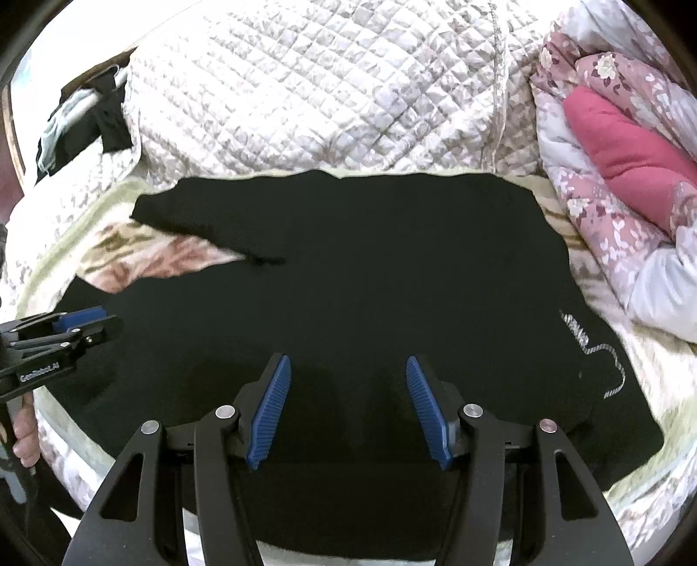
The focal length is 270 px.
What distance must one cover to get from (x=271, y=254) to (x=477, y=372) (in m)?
0.19

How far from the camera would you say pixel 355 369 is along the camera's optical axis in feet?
0.51

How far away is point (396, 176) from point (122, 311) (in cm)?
37.0

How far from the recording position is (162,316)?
0.21m

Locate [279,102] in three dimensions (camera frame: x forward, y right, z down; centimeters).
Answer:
(38.4, -12.1, -34.2)

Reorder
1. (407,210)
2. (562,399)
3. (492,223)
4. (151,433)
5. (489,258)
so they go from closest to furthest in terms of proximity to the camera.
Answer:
(151,433) → (562,399) → (489,258) → (492,223) → (407,210)

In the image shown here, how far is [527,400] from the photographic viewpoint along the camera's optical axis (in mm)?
116

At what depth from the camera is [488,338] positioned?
15.0cm

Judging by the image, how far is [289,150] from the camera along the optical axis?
422 millimetres

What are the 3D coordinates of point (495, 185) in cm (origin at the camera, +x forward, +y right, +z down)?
(26.8, 17.9, -12.8)

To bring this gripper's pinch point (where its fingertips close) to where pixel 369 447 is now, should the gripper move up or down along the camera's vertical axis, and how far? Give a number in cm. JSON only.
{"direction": "down", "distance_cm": 4.5}

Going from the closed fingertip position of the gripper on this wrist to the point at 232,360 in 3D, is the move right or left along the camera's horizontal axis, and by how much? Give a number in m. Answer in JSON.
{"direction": "left", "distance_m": 0.080}

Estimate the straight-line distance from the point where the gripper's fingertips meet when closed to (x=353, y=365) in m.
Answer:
0.03

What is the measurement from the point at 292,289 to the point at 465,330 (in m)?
0.13

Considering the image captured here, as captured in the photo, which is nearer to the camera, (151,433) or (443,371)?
(151,433)

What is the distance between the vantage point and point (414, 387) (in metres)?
0.11

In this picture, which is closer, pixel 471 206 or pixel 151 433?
pixel 151 433

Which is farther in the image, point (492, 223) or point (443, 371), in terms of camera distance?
point (492, 223)

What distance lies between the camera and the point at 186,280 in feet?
0.79

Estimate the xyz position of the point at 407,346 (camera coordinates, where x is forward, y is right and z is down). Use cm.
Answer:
(16.0, 3.8, 3.4)

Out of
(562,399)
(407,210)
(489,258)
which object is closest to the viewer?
(562,399)

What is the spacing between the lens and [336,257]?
0.23m

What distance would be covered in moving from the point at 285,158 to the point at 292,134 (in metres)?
0.05

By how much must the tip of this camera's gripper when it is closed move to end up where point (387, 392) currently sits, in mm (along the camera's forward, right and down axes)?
(13, 22, 20)

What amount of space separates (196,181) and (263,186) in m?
0.15

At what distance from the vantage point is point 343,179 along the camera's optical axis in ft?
1.09

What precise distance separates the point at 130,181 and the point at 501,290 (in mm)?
687
